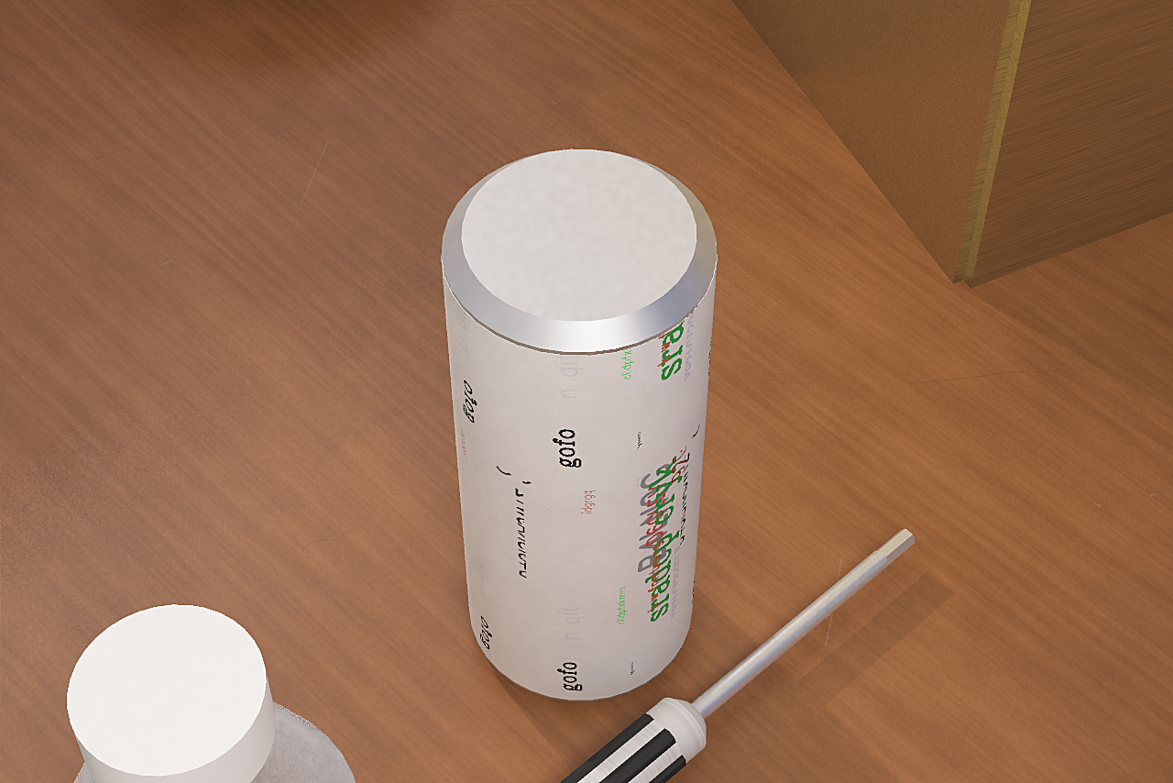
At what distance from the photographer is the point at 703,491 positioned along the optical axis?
1.744 ft

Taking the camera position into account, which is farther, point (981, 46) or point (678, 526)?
point (981, 46)

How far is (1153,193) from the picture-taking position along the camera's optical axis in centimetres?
58.0

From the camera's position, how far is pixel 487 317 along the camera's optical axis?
15.54 inches

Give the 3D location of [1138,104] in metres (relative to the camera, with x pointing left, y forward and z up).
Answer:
(-0.142, 0.546, 0.074)

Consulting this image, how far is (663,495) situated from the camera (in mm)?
436

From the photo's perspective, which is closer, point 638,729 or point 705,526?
point 638,729

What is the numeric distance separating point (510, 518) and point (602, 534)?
1.9cm

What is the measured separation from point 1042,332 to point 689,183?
10.8 centimetres

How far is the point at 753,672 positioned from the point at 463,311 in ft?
0.442

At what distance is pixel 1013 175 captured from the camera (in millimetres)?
544

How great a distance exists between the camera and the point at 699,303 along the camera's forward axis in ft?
1.311

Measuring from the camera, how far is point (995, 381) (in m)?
0.554

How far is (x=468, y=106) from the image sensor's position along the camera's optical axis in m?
0.619

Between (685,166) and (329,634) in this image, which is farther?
(685,166)

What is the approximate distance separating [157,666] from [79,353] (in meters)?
0.251

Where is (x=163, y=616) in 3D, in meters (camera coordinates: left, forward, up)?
(0.066, 0.329, -0.035)
